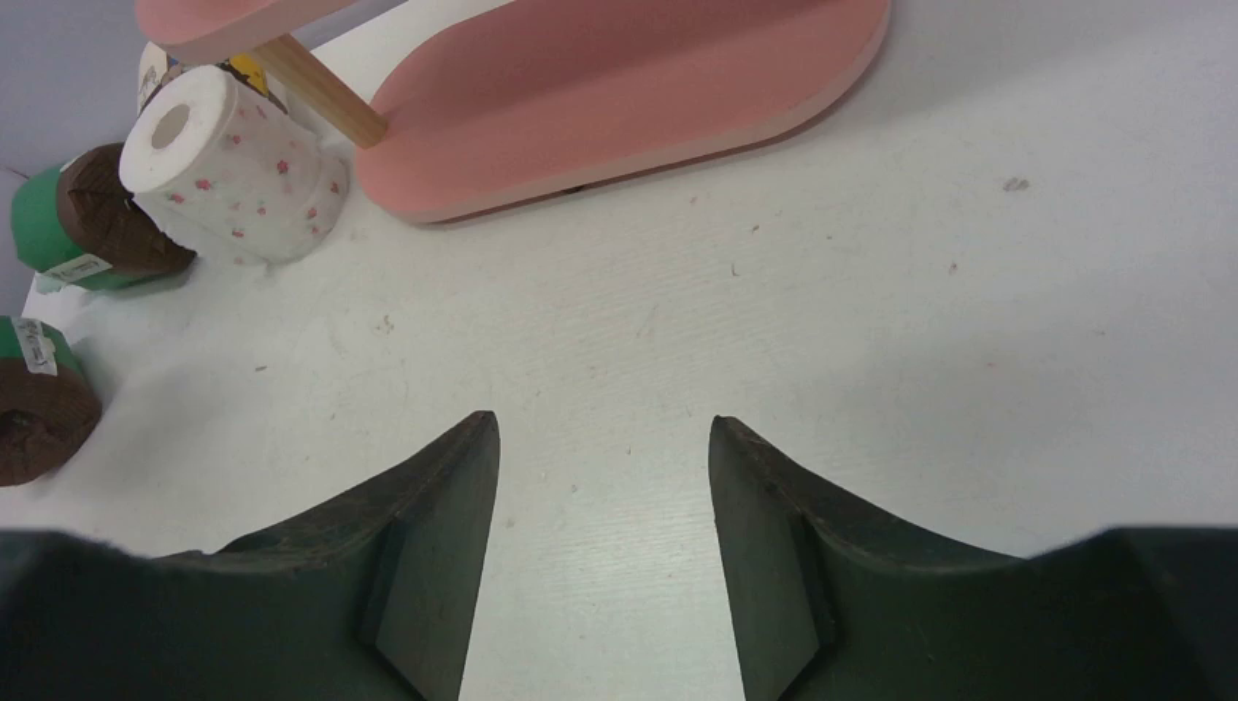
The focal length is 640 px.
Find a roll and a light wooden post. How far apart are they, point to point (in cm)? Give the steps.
Roll: at (229, 174), depth ~ 45.1 cm
Light wooden post: at (285, 59), depth ~ 41.6 cm
Difference across the image ~ 8.9 cm
Depth difference = 45.1 - 41.6 = 3.5 cm
Total distance = sqrt(difference across the image**2 + depth difference**2) = sqrt(8.9**2 + 3.5**2) = 9.6 cm
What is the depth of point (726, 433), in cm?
13.0
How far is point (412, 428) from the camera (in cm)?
41.5
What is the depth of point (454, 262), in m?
0.453
